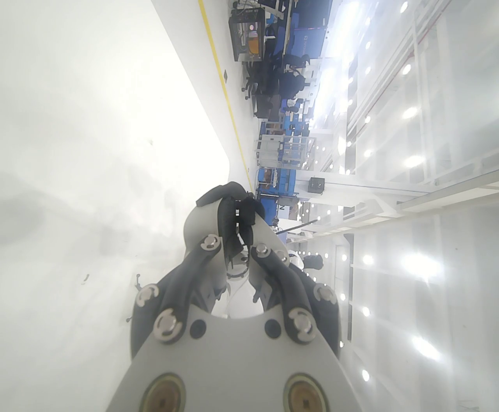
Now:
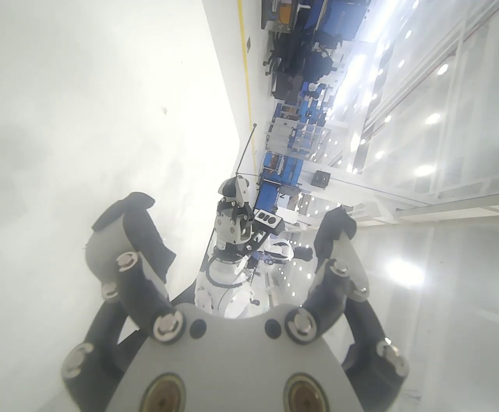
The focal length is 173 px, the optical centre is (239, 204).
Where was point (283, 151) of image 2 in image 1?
[275, 165]
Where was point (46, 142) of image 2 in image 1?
[41, 188]
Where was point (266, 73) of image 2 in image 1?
[246, 97]
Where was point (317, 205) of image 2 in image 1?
[318, 211]
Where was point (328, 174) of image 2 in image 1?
[322, 179]
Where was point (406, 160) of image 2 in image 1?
[394, 154]
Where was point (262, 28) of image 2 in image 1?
[236, 60]
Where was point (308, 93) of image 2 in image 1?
[288, 109]
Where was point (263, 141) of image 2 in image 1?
[254, 158]
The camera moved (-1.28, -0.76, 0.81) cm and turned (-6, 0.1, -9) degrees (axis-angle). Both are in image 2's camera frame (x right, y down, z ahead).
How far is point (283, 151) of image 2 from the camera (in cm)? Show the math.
Same point in image 1: (275, 165)
Lens distortion: small
With the camera's turn undone = (275, 165) rotated by (6, -0.1, 9) degrees = (283, 152)
Parallax in y = 152 − 151 = 1 px, too small to triangulate
Estimated depth ≈ 604.8 cm
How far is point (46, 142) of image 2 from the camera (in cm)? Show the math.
Same point in image 1: (41, 188)
Lens distortion: small
With the camera's turn undone = (41, 188) rotated by (6, -0.1, 9) degrees = (42, 138)
Parallax in x = 42 − 46 = -4 px, too small to triangulate
Estimated depth ≈ 14.6 cm
